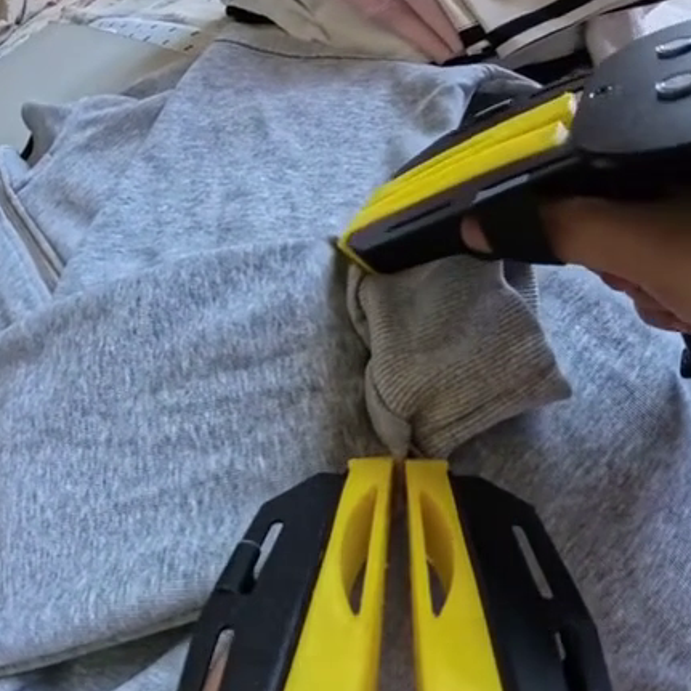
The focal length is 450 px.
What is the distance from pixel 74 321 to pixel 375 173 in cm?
19.5

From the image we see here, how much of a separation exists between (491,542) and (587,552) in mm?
98

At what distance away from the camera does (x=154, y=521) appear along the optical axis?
7.24 inches

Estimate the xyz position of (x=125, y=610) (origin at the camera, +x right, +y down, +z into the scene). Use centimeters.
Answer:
(-10.1, 10.8, 16.1)

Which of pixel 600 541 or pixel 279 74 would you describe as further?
pixel 279 74

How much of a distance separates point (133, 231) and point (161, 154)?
2.90 inches

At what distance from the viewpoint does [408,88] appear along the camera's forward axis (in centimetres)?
29.7

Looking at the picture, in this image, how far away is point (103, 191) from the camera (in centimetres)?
31.9

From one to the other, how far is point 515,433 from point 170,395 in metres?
0.16

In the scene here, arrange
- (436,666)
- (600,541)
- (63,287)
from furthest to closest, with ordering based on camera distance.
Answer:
1. (63,287)
2. (600,541)
3. (436,666)

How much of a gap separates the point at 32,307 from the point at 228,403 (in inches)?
7.56

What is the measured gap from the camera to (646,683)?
111 millimetres

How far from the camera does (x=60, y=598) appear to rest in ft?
0.56

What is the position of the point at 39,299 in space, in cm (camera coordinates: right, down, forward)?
(-21.5, -4.3, 28.3)

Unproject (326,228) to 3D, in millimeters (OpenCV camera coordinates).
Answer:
(-11, -65, 251)

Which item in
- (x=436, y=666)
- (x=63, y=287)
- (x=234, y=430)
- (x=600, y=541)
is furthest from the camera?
(x=63, y=287)

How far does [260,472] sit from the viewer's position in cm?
18.6

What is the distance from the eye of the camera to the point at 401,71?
309 millimetres

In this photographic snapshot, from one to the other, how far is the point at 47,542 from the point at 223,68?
37.2 centimetres

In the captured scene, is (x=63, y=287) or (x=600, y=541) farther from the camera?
(x=63, y=287)

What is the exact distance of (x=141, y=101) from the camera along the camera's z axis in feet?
1.16

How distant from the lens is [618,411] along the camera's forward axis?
17.3cm

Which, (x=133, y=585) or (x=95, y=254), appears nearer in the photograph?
(x=133, y=585)
